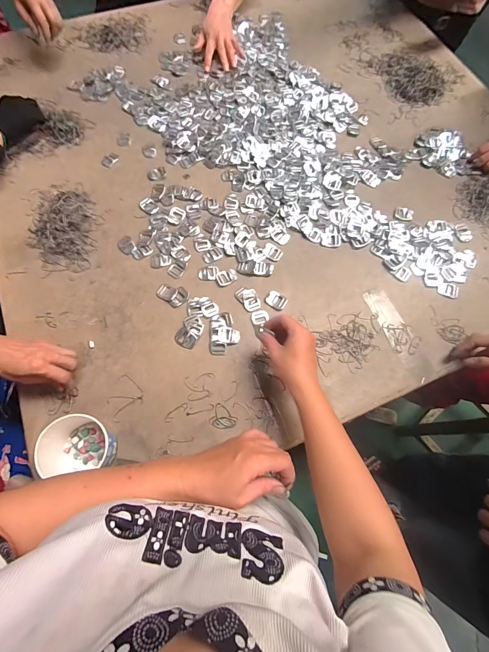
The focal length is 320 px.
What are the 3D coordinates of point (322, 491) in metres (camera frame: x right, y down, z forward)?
(0.094, 0.198, 0.385)

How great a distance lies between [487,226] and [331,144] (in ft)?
1.238

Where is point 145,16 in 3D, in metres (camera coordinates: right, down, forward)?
(-0.271, -0.845, 0.880)

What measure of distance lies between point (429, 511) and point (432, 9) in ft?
4.262

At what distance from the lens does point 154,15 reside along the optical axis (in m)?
0.886

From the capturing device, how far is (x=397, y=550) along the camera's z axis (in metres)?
0.333

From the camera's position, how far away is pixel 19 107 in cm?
69.2

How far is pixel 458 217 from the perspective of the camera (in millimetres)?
683

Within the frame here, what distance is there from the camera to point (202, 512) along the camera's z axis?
1.003 ft

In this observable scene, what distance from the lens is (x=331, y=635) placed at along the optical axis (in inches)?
8.95

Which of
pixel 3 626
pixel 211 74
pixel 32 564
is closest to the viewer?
pixel 3 626

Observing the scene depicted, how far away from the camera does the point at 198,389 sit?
540mm

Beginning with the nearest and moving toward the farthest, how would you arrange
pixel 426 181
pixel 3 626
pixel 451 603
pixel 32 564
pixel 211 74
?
pixel 3 626 → pixel 32 564 → pixel 451 603 → pixel 426 181 → pixel 211 74

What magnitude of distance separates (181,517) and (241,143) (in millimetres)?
721

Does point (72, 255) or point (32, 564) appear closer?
point (32, 564)

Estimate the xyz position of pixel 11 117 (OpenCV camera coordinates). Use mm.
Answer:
(-497, -445, 687)

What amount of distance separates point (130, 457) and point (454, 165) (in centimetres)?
88.5

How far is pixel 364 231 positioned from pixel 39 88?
33.48 inches

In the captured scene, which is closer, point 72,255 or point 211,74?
point 72,255

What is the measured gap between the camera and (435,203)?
2.273ft

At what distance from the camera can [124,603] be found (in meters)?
0.208

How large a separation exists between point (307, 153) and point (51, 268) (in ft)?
1.915
